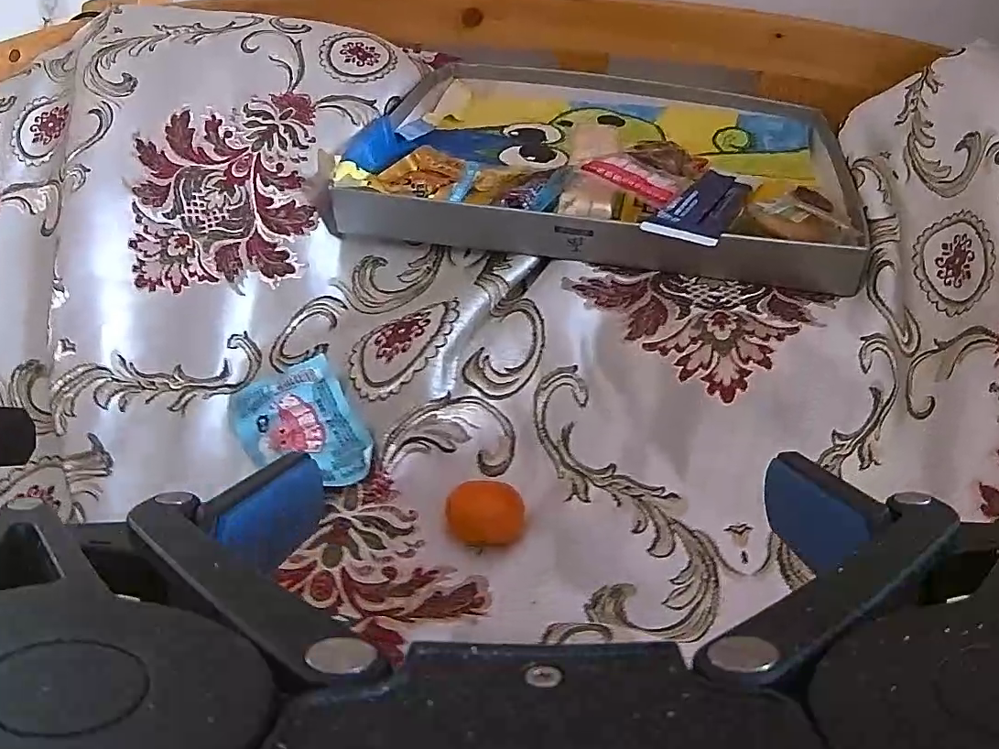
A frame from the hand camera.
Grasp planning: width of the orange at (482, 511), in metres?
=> 0.038
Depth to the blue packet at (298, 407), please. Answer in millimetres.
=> 361
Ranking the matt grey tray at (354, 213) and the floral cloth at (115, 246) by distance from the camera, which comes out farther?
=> matt grey tray
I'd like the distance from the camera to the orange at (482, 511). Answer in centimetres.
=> 31.4
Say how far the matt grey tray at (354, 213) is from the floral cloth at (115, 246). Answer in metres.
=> 0.167
